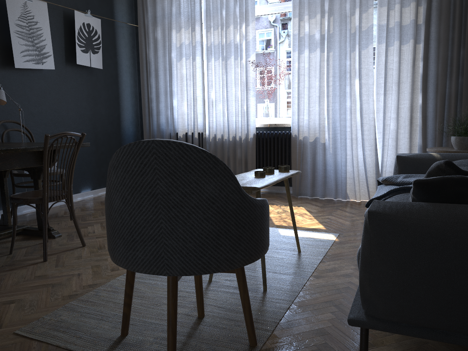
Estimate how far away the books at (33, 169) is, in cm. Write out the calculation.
Edges: (17, 170), (56, 169)
Actual span ≈ 36.2 cm
Span in the image = sqrt((56 - 17)^2 + (170 - 169)^2) = 39 px
Focal length ≈ 410 px
Distance from the camera = focal length * actual span / span in the image = 410 * 36.2 / 39 = 380.6 cm
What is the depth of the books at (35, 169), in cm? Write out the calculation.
Edges: (18, 169), (53, 166)
Actual span ≈ 32.0 cm
Span in the image = sqrt((53 - 18)^2 + (169 - 166)^2) = 35 px
Distance from the camera = focal length * actual span / span in the image = 410 * 32.0 / 35 = 374.9 cm
